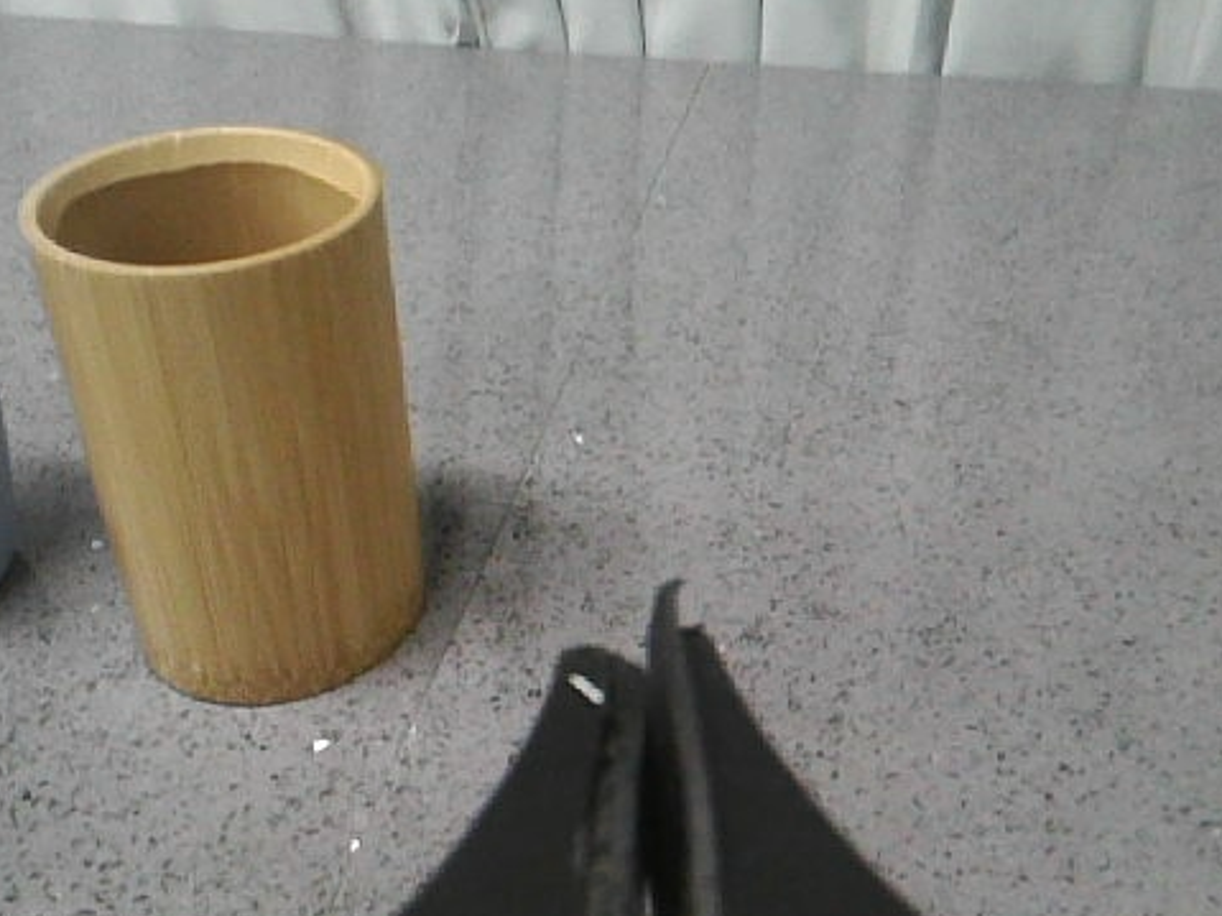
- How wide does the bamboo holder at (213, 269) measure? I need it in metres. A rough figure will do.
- approx. 0.08 metres
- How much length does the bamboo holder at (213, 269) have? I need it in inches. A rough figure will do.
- approx. 6 inches
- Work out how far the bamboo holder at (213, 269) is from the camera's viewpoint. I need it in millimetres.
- approx. 271 millimetres
